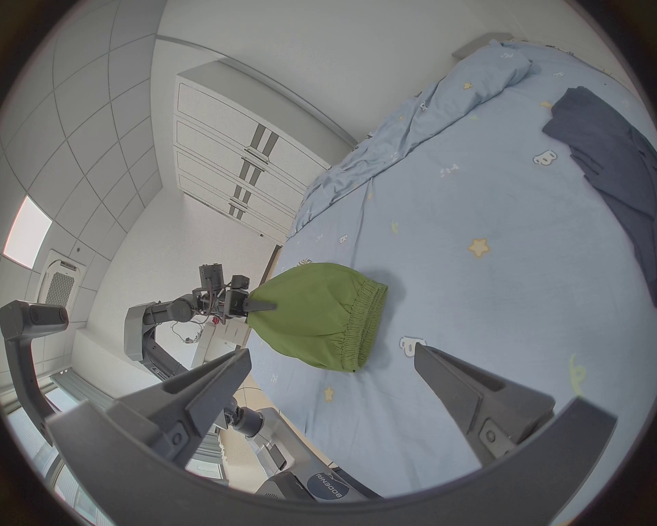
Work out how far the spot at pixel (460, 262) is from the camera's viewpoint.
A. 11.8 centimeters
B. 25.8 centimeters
B
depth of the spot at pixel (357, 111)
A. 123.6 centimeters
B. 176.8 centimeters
A
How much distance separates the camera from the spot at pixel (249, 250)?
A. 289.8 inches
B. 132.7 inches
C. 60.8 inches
B
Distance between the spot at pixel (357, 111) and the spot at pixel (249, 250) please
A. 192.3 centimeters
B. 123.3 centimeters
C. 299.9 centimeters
C
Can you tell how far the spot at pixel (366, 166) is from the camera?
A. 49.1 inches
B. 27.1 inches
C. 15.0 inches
B
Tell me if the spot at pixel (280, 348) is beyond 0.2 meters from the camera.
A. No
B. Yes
B
